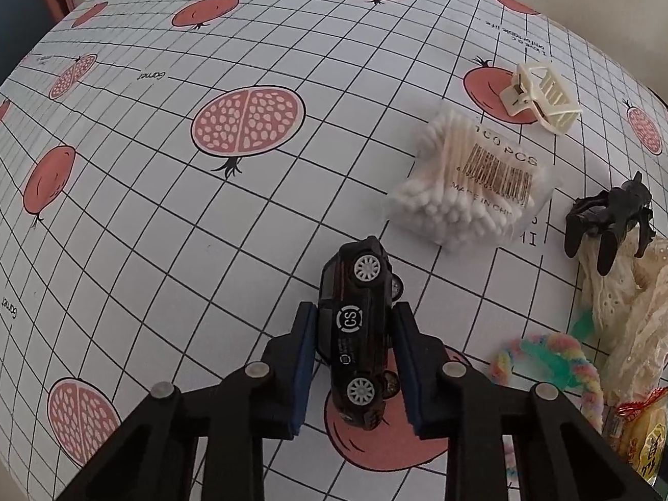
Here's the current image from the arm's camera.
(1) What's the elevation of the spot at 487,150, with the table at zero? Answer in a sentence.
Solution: Measured up from the table, the spot at 487,150 is at 29 millimetres.
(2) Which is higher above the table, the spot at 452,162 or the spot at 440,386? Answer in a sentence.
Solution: The one that's higher is the spot at 440,386.
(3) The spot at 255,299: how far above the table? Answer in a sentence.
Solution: Relative to the table, the height of the spot at 255,299 is 0 millimetres.
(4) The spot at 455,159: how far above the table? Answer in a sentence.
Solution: Relative to the table, the height of the spot at 455,159 is 33 millimetres.
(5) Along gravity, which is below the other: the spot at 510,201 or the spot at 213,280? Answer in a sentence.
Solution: Of the spot at 510,201 and the spot at 213,280, the spot at 213,280 is lower.
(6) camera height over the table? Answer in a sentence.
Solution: The camera is 140 millimetres above the table.
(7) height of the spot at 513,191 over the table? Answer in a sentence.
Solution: The spot at 513,191 is 34 millimetres above the table.
